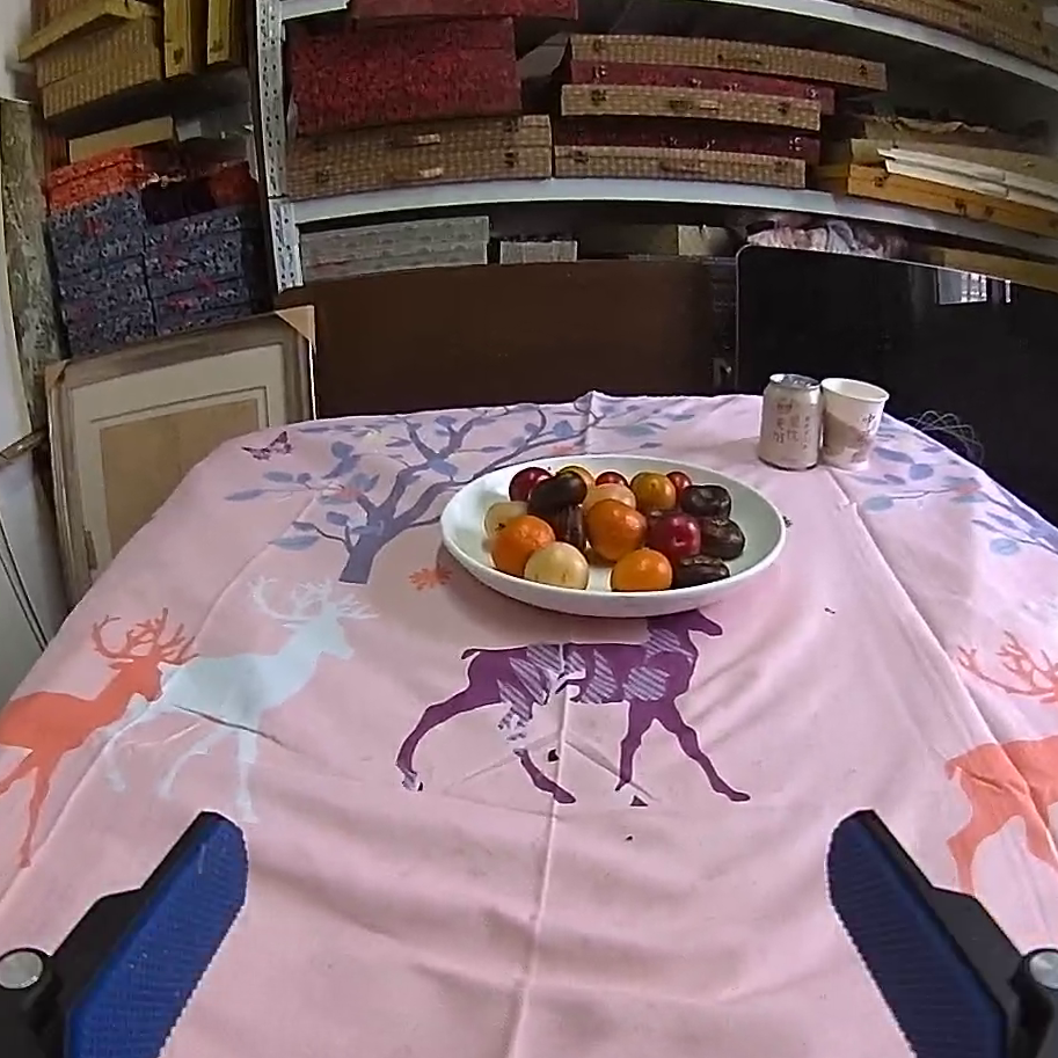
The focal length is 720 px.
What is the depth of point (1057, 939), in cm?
22.6
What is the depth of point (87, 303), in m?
1.322
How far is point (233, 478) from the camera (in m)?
0.723
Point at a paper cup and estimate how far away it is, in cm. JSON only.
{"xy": [851, 405], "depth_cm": 65.3}
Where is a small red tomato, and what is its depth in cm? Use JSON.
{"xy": [677, 535], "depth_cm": 49.2}
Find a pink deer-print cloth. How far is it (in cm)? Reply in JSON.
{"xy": [535, 1048], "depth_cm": 21.5}
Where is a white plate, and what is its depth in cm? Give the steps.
Pixel: (754, 515)
Edge pixels: (443, 535), (785, 535)
Size in pixels = 785 − 443 = 342 px
Real size ≈ 25.4 cm
Distance = focal length × real size / size in pixels = 720 × 25.4 / 342 = 53.5 cm
